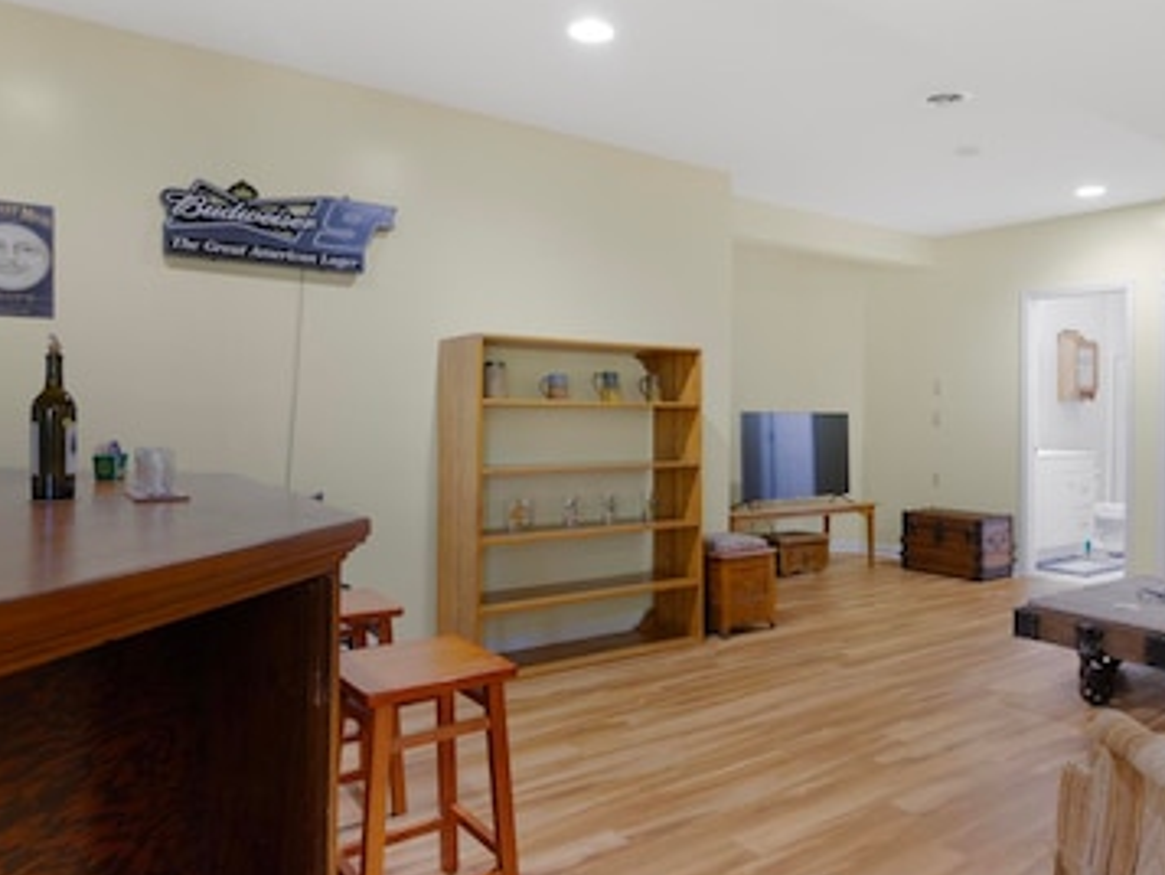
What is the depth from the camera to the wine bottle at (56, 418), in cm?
172.9
